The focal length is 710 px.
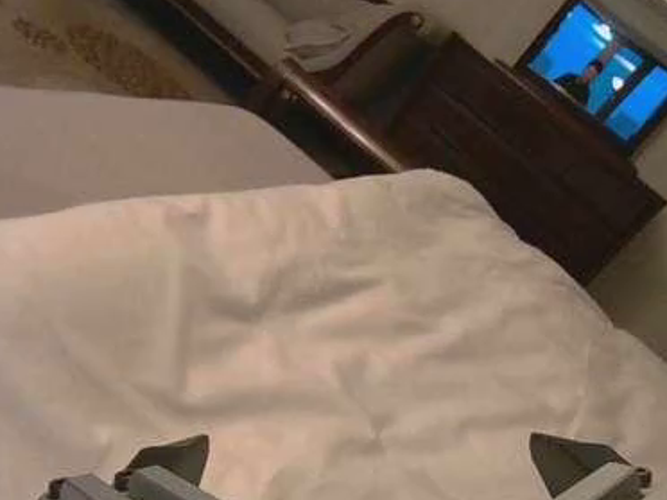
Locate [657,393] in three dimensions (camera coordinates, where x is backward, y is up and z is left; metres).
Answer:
(-1.263, -0.260, -0.586)

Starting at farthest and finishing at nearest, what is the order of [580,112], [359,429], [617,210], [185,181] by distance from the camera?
[580,112] > [617,210] > [185,181] > [359,429]

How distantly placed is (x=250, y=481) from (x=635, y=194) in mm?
2814

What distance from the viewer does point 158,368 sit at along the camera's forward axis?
1.526ft

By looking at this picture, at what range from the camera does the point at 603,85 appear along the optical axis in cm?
332.4

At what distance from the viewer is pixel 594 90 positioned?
334.0 cm

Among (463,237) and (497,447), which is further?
(463,237)

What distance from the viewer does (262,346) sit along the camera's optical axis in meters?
0.59

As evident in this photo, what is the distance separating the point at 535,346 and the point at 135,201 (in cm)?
64.7

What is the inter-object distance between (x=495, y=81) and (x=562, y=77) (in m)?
0.52

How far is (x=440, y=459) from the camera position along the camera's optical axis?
62.0 cm

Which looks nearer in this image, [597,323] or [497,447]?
[497,447]

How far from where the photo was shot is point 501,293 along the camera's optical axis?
44.87 inches

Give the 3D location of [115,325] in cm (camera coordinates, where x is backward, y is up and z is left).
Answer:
(-45.3, -4.9, 14.0)

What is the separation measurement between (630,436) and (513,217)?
217.8 centimetres

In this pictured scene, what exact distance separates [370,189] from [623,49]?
265.7 centimetres

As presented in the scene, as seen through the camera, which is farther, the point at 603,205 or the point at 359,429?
the point at 603,205

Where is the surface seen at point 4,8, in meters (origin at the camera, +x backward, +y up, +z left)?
(-2.480, 0.837, 1.139)

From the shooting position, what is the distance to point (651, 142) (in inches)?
130.23

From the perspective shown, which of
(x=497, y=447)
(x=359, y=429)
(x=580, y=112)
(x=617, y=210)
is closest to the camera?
(x=359, y=429)

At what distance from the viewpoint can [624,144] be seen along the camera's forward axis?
3323 millimetres

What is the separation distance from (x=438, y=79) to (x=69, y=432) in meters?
2.94

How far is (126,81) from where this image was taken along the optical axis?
104.88 inches
